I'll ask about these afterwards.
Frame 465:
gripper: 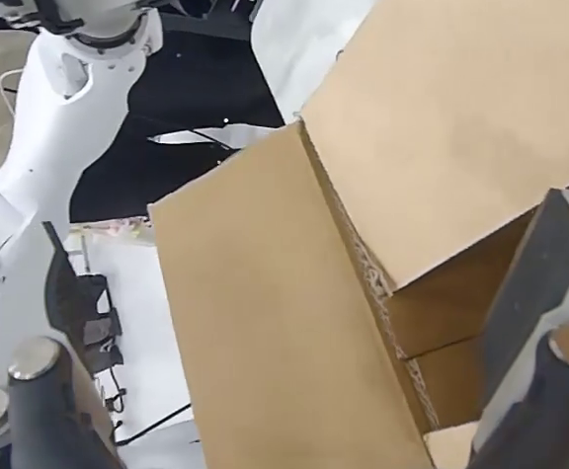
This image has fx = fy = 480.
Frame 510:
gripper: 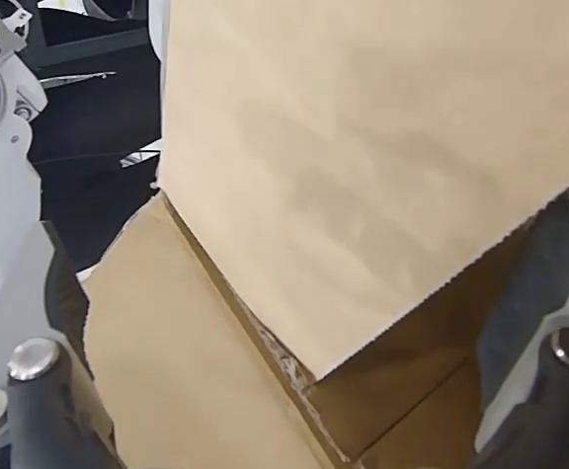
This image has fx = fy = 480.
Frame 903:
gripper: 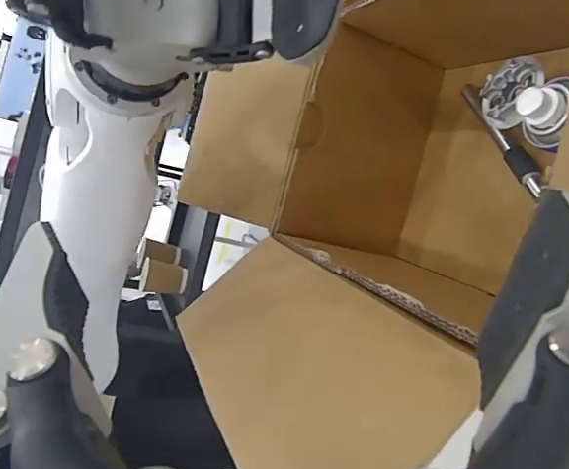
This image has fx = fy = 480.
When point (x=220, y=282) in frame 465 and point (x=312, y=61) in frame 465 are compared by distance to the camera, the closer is point (x=220, y=282) in frame 465.
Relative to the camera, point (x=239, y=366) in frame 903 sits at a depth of 33.9 cm.
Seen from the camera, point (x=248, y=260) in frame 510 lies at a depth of 18.9 cm.
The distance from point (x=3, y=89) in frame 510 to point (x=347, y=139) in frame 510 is 33.4 cm.
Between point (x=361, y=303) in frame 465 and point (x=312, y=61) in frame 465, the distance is 36.3 cm.
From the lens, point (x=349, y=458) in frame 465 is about 23.7 cm away.
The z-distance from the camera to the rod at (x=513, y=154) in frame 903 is 38.2 cm.
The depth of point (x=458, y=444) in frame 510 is 20.8 cm.
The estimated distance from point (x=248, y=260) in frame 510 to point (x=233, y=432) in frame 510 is 7.5 cm.
